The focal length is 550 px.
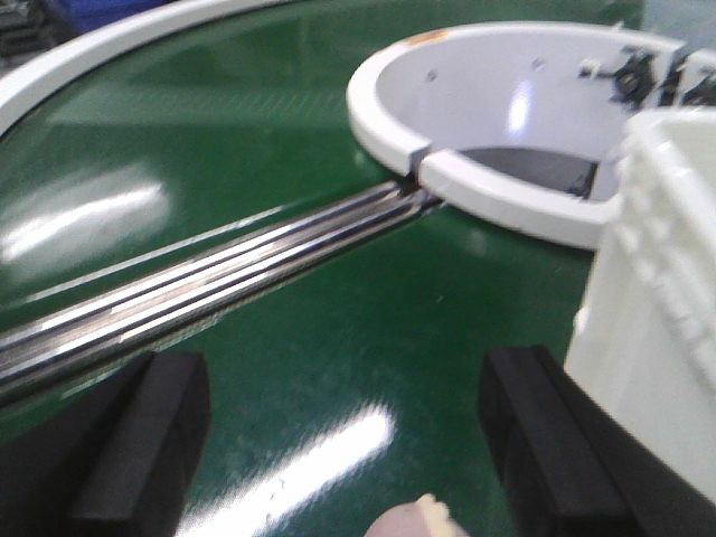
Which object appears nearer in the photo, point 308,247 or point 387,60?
point 308,247

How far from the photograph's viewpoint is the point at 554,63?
1.004 metres

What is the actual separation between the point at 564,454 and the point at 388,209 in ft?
1.761

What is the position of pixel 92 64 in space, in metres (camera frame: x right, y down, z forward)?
(-0.453, -0.324, 1.017)

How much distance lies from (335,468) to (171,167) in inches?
18.49

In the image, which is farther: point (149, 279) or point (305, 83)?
point (305, 83)

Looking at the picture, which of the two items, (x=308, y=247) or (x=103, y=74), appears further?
(x=103, y=74)

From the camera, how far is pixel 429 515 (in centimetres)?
28.5

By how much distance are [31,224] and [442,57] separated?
68.8 cm

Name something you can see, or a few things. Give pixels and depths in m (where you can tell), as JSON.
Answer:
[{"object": "pink plush", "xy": [408, 520], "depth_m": 0.281}, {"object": "box wall", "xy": [660, 257], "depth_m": 0.239}, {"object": "white ring-shaped hub", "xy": [492, 112]}]

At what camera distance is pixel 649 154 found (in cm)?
25.1

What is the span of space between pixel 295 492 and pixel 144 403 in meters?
0.296

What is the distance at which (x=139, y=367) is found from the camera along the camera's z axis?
10.8 centimetres

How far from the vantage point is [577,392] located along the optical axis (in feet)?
0.329

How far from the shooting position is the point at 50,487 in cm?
7.4

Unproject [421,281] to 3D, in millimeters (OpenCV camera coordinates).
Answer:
(75, 37, 524)

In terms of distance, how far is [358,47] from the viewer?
107.8cm

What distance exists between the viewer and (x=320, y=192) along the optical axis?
650 millimetres
